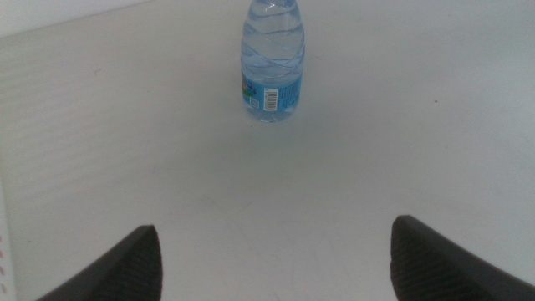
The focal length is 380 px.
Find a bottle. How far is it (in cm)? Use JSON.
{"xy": [273, 33], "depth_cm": 33.0}
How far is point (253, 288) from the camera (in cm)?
31.6
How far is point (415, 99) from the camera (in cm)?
45.0
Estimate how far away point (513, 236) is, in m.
0.345
